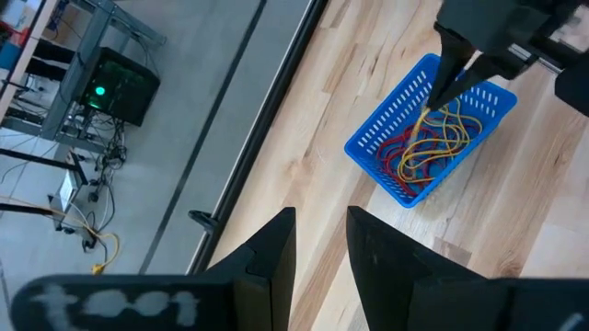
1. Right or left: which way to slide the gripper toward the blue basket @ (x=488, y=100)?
right
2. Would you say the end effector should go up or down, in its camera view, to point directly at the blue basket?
up
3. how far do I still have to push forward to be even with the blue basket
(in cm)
22.9 centimeters
